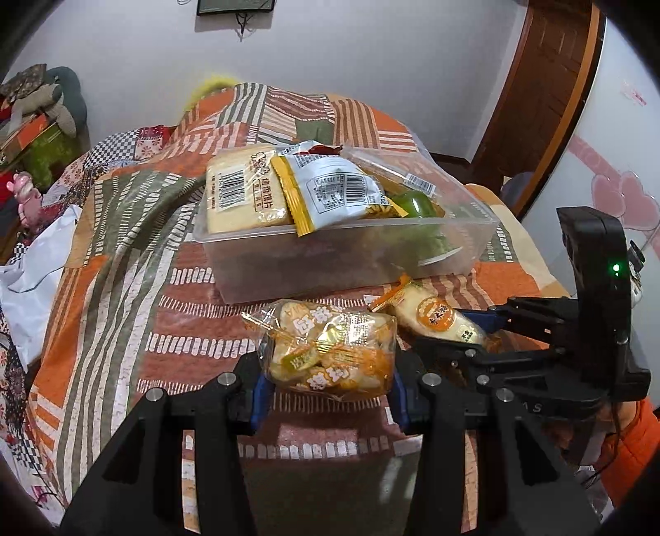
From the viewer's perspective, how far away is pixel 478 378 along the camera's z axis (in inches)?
4.24

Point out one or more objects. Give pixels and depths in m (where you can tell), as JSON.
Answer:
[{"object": "wooden door", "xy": [545, 95]}, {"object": "clear plastic bin", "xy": [355, 256]}, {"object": "cracker pack", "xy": [437, 320], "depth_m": 0.174}, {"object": "barcode-labelled yellow pack", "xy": [243, 194], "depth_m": 0.156}]

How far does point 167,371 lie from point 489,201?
1.569 ft

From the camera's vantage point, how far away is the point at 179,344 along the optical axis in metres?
0.161

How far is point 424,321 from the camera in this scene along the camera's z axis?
6.94 inches

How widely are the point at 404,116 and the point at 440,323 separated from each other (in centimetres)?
189.9

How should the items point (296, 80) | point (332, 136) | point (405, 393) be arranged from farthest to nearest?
point (296, 80) → point (332, 136) → point (405, 393)

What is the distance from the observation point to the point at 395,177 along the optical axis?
23.5cm

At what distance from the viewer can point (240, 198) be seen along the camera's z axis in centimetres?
15.5

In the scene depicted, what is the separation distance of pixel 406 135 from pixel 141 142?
88.1 centimetres

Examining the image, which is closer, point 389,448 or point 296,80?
point 389,448

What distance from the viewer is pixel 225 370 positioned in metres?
0.152

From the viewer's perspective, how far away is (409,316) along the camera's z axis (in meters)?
0.183

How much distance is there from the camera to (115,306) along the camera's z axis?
0.175m

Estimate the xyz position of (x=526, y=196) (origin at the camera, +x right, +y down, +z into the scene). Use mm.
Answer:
(1050, -376, 1028)

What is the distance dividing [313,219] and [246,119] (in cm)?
44.9

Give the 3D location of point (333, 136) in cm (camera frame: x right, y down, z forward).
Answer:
(0.8, -32.9, 58.2)

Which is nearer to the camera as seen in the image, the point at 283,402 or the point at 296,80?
the point at 283,402
